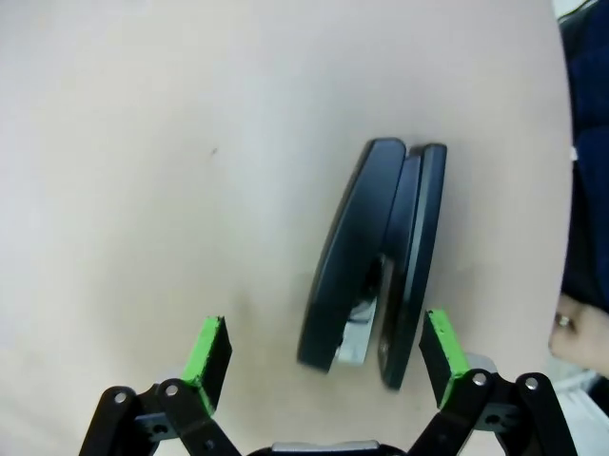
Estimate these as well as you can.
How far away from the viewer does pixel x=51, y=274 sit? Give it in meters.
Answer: About 0.181 m from the camera.
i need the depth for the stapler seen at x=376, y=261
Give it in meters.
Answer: Estimated at 0.148 m.
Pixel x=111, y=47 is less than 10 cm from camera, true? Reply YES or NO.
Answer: NO
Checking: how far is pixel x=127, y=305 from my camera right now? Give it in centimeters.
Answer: 18.4 cm, roughly.
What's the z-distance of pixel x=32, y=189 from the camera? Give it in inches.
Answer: Estimated at 6.7 in.
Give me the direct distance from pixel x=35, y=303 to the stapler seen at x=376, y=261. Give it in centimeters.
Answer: Approximately 22.5 cm.
